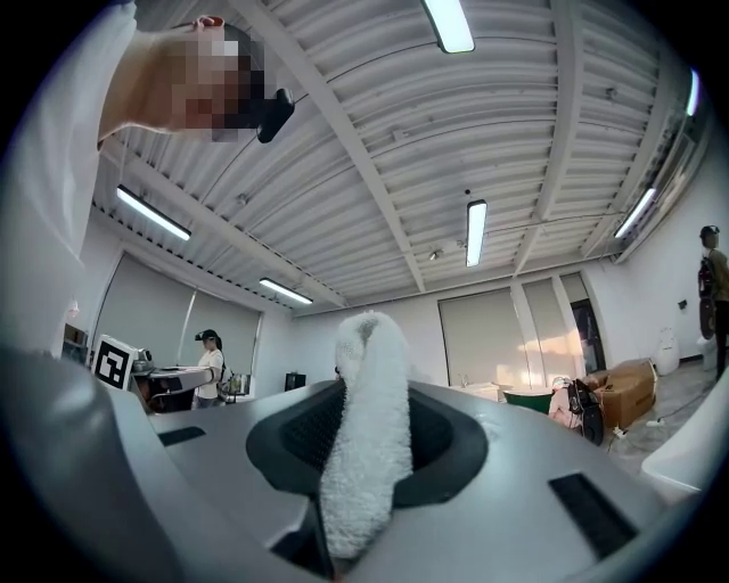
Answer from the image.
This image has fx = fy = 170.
The range from the camera to pixel column 276, row 243 is 2.28 meters.
Straight-line distance, pixel column 460, row 314 to pixel column 434, row 369: 1.21 meters.
The estimated distance from pixel column 226, row 210 to pixel column 341, row 194 is 1.48 meters.
For pixel column 471, row 270 versus pixel column 226, row 210, the deeper object is pixel column 471, row 270.
In this image, the depth of pixel column 460, row 314 is roughly 3.26 meters.
From where the picture was taken, pixel column 434, row 369 is about 3.04 meters away.
Measured from the camera, pixel column 460, row 270 is 3.09 meters away.
The distance between the lens and pixel column 341, row 194 is 1.65 meters.
